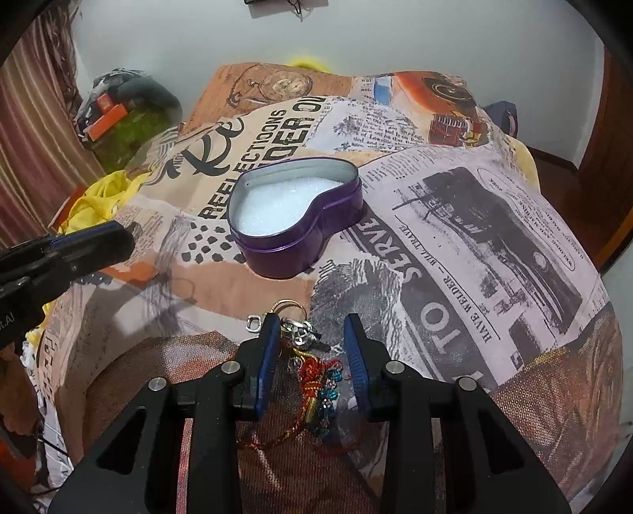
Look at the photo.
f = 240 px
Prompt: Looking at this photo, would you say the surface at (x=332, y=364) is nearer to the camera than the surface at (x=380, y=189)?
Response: yes

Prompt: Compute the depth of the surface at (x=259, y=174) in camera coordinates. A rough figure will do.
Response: 20 cm

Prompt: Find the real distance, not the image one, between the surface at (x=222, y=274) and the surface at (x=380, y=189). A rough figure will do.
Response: 14 cm

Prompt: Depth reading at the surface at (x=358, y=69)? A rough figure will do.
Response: 100 cm

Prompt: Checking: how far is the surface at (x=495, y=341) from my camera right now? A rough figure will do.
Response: 9 cm

